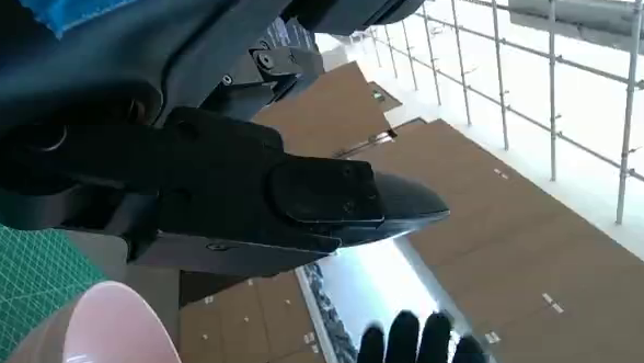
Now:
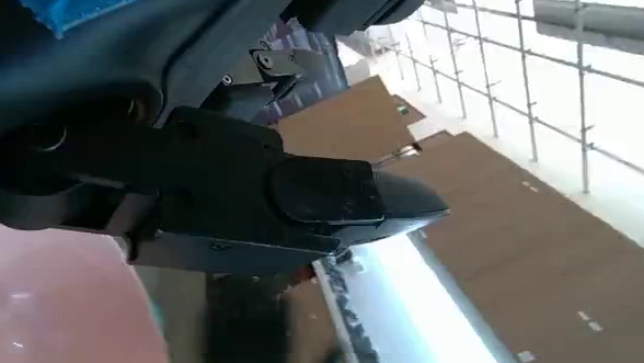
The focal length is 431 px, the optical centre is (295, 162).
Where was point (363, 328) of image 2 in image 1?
[336, 312]
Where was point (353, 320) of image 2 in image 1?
[326, 305]
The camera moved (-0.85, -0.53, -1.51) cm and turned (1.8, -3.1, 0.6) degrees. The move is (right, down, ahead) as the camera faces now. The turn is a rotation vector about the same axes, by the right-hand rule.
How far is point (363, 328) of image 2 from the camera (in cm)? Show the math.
In image 1: (336, 312)
Lens distortion: small
Without the rotation = (336, 312) rotated by (-1.8, 3.1, -0.6) degrees = (362, 328)
Disparity in x = 362 − 363 = -1 px, too small to triangulate
Estimated depth ≈ 242.4 cm
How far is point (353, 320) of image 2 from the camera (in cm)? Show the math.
In image 1: (326, 305)
Lens distortion: small
Without the rotation = (326, 305) rotated by (-1.8, 3.1, -0.6) degrees = (352, 321)
Disparity in x = 352 − 353 = -1 px, too small to triangulate
Estimated depth ≈ 248.8 cm
